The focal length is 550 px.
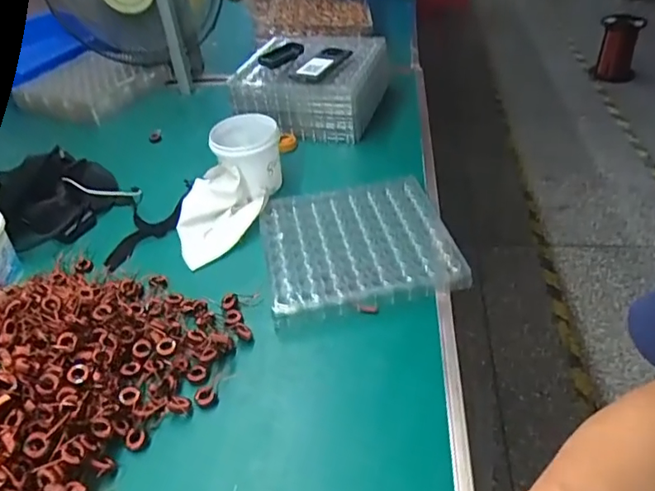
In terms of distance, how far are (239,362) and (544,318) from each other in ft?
3.869

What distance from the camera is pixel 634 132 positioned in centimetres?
235.2

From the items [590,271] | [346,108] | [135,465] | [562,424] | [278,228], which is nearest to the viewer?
[135,465]

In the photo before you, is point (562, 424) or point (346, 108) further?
point (562, 424)

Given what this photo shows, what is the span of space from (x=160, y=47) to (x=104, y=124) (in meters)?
0.252

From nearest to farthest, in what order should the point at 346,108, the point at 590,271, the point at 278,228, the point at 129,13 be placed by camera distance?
the point at 278,228 → the point at 346,108 → the point at 129,13 → the point at 590,271

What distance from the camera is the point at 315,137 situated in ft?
3.736

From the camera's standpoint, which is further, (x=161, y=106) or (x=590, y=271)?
(x=590, y=271)

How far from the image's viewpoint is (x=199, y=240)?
954 mm

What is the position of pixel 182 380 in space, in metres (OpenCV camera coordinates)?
(-0.188, 0.175, 0.708)

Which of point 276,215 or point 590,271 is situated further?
point 590,271

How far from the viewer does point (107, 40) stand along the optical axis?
1348 mm

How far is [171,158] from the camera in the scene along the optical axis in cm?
121.9

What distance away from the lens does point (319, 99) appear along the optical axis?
108.1cm

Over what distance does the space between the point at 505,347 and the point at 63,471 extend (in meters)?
1.258

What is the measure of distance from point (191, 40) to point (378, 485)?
1.176m

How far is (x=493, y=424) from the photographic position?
4.574ft

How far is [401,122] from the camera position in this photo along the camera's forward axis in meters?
1.156

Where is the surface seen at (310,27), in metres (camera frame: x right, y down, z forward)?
(-0.041, -0.540, 1.354)

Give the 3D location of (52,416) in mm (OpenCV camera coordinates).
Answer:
(-305, 190, 606)

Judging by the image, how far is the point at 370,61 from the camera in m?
1.122

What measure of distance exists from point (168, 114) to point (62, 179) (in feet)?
1.201

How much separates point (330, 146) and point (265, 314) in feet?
1.602
